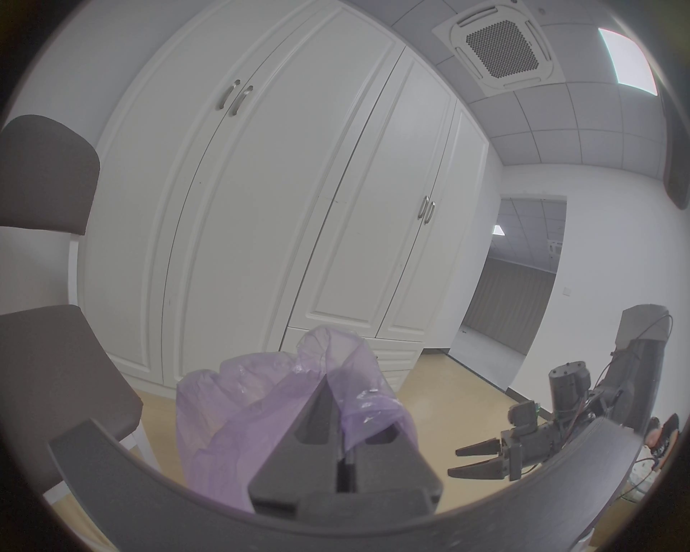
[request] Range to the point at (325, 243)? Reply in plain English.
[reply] The point at (325, 243) sits 59.0 centimetres from the camera.
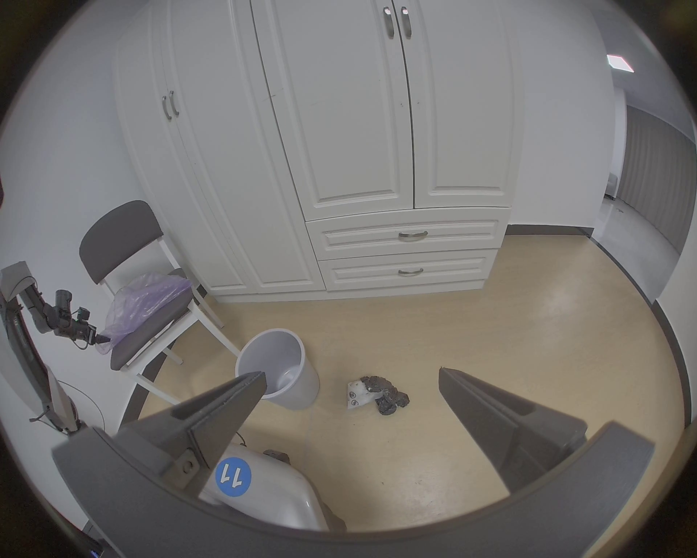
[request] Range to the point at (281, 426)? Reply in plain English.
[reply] The point at (281, 426) sits 54.3 centimetres from the camera.
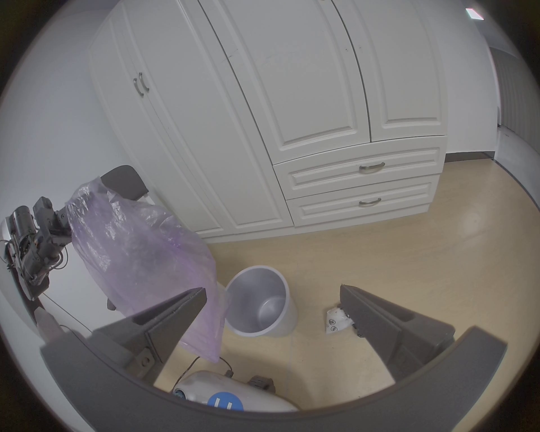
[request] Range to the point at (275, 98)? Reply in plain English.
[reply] The point at (275, 98) sits 41.2 centimetres from the camera.
